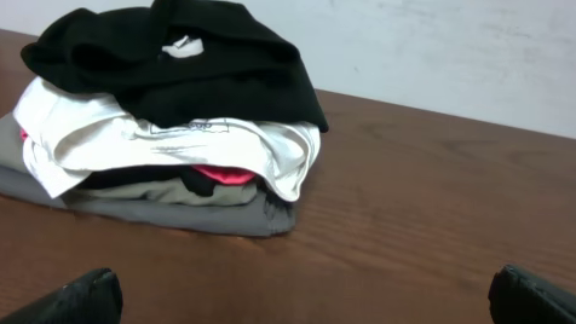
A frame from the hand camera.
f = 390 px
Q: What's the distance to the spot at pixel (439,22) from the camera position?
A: The distance between the lens and the spot at pixel (439,22) is 540 mm.
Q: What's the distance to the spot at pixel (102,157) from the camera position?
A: The distance between the lens and the spot at pixel (102,157) is 284 mm.
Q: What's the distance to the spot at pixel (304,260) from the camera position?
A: The distance between the lens and the spot at pixel (304,260) is 325 mm.
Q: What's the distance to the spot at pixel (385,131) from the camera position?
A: The distance between the lens and the spot at pixel (385,131) is 530 mm.
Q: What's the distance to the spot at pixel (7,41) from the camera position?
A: The distance between the lens and the spot at pixel (7,41) is 601 mm.
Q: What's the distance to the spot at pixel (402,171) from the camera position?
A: The distance between the lens and the spot at pixel (402,171) is 455 mm.
